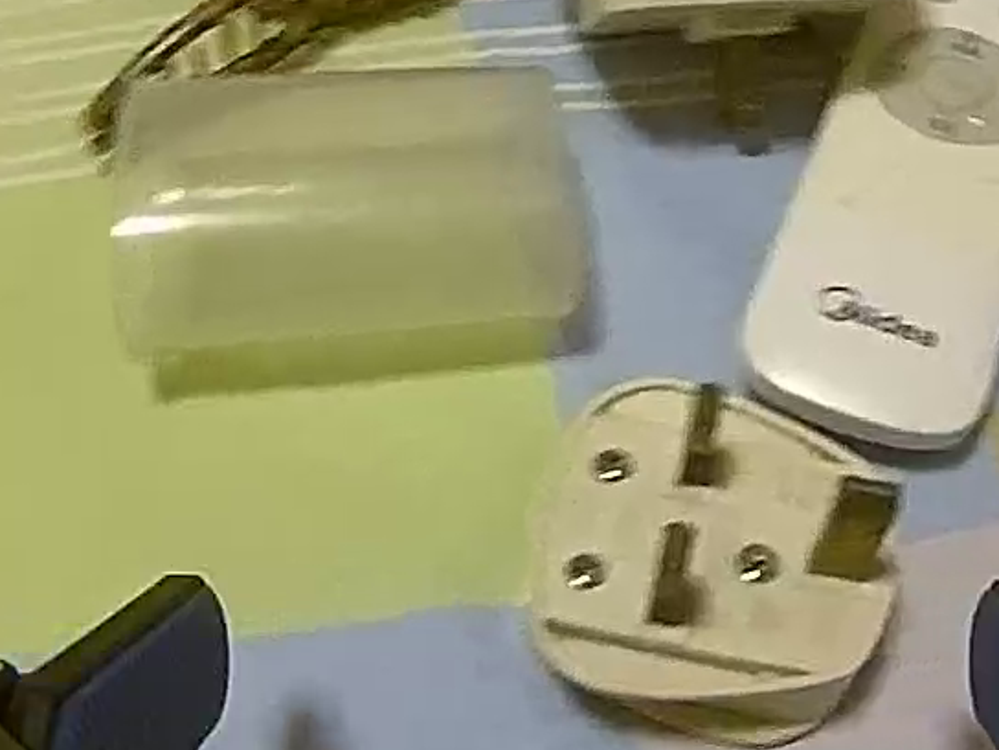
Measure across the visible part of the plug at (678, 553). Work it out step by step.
True span ≈ 5.0 cm
Edges: (542, 505), (890, 628)
Apparent span = √((890 - 542)² + (628 - 505)²) = 369 px
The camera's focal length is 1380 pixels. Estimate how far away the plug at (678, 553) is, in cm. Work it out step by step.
Depth = focal length · true span / apparent span = 1380 · 5.0 / 369 = 18.7 cm
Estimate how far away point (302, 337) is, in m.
0.226
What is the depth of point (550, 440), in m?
0.217
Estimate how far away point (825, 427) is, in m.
0.212
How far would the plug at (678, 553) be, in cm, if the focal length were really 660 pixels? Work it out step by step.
Depth = focal length · true span / apparent span = 660 · 5.0 / 369 = 8.9 cm
